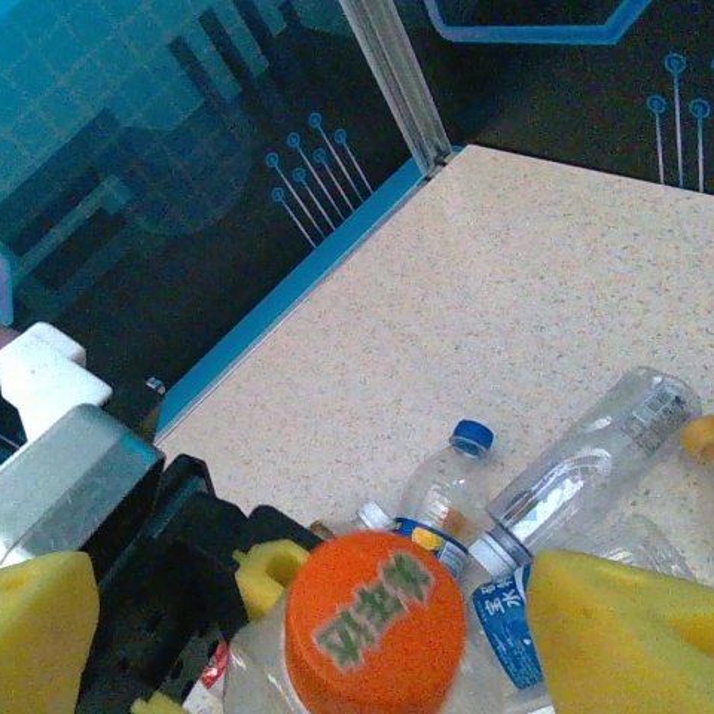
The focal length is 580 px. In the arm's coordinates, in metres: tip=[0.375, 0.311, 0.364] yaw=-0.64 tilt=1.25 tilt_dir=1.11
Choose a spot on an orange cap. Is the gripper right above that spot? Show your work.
Orange cap: pixel (372, 622)
Where the gripper would land: (329, 594)
Error right in the picture ≈ 0.006 m
Error up in the picture ≈ -0.004 m
Picture right, in the arm's axes = (cos(yaw), sin(yaw)) = (cos(-0.64), sin(-0.64)) = (0.802, -0.597)
Picture up, in the arm's axes = (-sin(yaw), cos(yaw)) = (0.597, 0.802)
Move = error right · picture right + error up · picture up = 0.006 · (0.802, -0.597) + (-0.004) · (0.597, 0.802) = (0.002, -0.007) m
Target = tip + move = (0.375, 0.311) + (0.002, -0.007) = (0.377, 0.304) m
Length of the move = √(0.002² + (-0.007)²) = 0.007 m
Lined up (within 0.02 m)? 0.007 < 0.02, so yes
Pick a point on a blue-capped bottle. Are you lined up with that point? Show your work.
Blue-capped bottle: pixel (455, 476)
Where the gripper would land: (329, 594)
Error right in the picture ≈ -0.037 m (as if seen from straight overhead; perspective puts the point's pixel right of the landing spot)
Error up in the picture ≈ 0.197 m
Picture right, in the arm's axes = (cos(yaw), sin(yaw)) = (cos(-0.64), sin(-0.64)) = (0.802, -0.597)
Picture up, in the arm's axes = (-sin(yaw), cos(yaw)) = (0.597, 0.802)
Move = error right · picture right + error up · picture up = -0.037 · (0.802, -0.597) + 0.197 · (0.597, 0.802) = (0.088, 0.180) m
Target = tip + move = (0.375, 0.311) + (0.088, 0.180) = (0.463, 0.491) m
Length of the move = √(0.088² + 0.180²) = 0.200 m
Lined up (within 0.02 m)? 0.200 ≥ 0.02, so no
